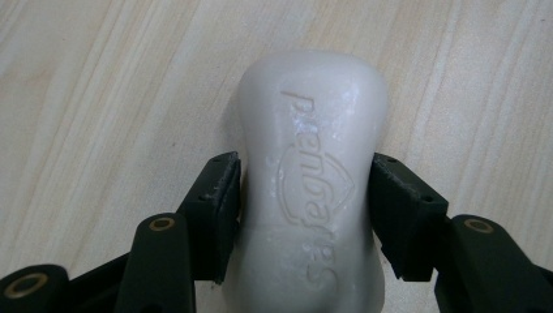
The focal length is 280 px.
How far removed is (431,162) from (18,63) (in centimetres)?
18.2

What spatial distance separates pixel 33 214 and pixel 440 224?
0.149 m

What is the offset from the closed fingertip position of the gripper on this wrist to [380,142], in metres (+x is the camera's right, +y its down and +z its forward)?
(0.032, -0.013, 0.000)

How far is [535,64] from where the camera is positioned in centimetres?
11.5

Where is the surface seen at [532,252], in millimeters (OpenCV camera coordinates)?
(97, 36, 107)

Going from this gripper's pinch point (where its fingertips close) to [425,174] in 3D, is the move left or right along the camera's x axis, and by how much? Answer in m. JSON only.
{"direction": "right", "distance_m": 0.050}

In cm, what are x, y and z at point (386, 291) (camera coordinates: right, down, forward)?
(4.0, 4.9, 10.2)

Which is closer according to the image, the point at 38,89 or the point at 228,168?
the point at 228,168

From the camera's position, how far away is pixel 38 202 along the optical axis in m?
0.118

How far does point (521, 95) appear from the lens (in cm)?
11.4

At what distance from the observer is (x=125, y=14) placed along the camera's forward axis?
12.6 centimetres

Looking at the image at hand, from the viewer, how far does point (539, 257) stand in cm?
10.7

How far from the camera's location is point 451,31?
118 mm

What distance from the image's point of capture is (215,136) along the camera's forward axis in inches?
4.63

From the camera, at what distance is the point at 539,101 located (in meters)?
0.113

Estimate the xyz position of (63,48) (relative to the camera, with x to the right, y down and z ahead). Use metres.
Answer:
(-0.095, -0.048, 0.125)

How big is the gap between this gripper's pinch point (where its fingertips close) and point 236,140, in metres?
0.030

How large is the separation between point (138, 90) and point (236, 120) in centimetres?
4.5

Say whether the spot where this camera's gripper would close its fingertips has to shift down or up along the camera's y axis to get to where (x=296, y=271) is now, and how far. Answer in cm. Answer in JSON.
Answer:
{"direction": "down", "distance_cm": 2.1}

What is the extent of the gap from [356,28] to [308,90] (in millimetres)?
60

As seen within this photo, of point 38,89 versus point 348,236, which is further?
point 38,89

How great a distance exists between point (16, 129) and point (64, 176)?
3.1cm

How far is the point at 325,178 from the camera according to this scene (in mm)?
75

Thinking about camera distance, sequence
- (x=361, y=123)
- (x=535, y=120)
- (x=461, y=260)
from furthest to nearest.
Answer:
(x=535, y=120) → (x=361, y=123) → (x=461, y=260)

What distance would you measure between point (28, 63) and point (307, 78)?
12.9cm

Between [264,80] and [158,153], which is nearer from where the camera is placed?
[264,80]

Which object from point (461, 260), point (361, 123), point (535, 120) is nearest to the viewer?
point (461, 260)
